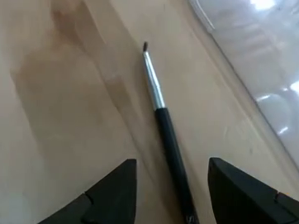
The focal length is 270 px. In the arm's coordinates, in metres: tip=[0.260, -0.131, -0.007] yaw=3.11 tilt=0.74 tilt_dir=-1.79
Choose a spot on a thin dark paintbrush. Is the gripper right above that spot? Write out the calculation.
Thin dark paintbrush: pixel (167, 138)
Going straight down, the gripper lands at: (173, 179)
Gap right in the image ≈ -0.003 m
Gap up in the image ≈ 0.019 m
Image right, in the arm's axes = (cos(yaw), sin(yaw)) = (cos(3.11), sin(3.11)) = (-1.000, 0.032)
Image up, in the arm's axes = (-sin(yaw), cos(yaw)) = (-0.032, -1.000)
Move = gap right * image right + gap up * image up = -0.003 * (-1.000, 0.032) + 0.019 * (-0.032, -1.000) = (0.002, -0.019) m
New position = tip + move = (0.260, -0.131) + (0.002, -0.019) = (0.262, -0.150) m
Length of the move = sqrt(0.002^2 + (-0.019)^2) = 0.019 m
Lined up (within 0.02 m)? 0.019 < 0.02, so yes
